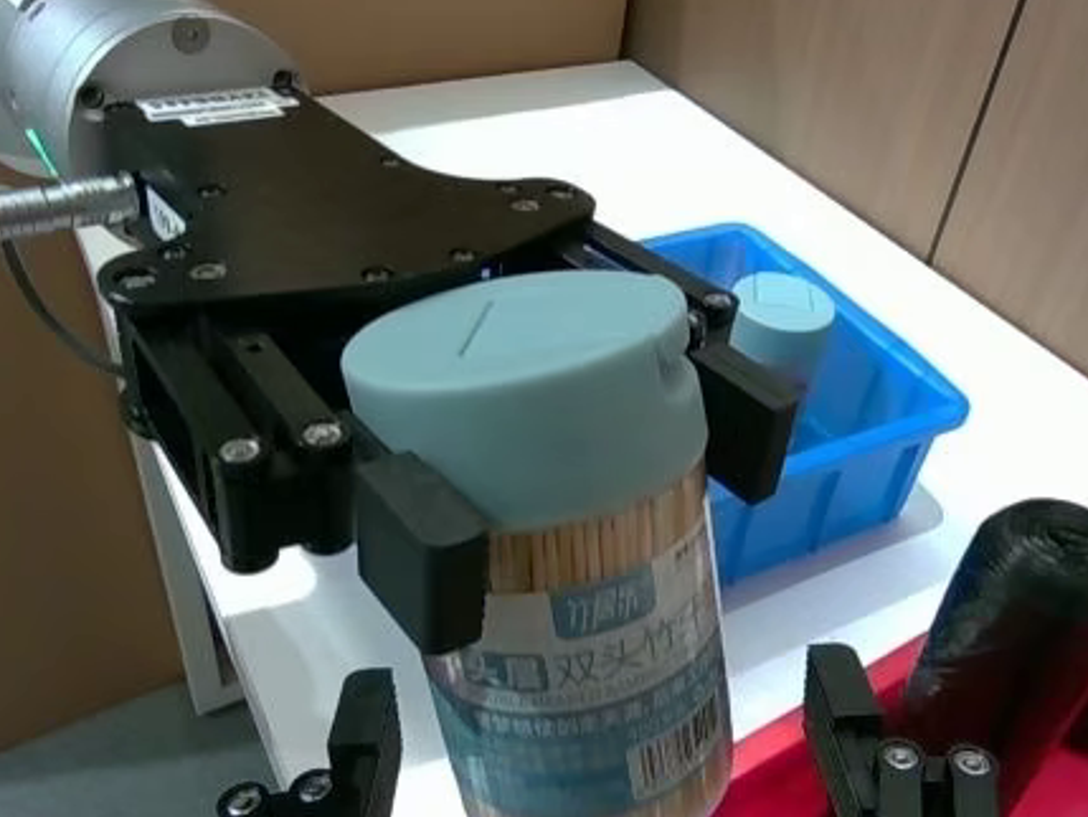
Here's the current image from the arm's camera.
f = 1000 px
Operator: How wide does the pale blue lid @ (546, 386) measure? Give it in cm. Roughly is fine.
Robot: I'd put it at 4 centimetres.
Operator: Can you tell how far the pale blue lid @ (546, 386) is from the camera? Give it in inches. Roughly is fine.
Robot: That's 5 inches.
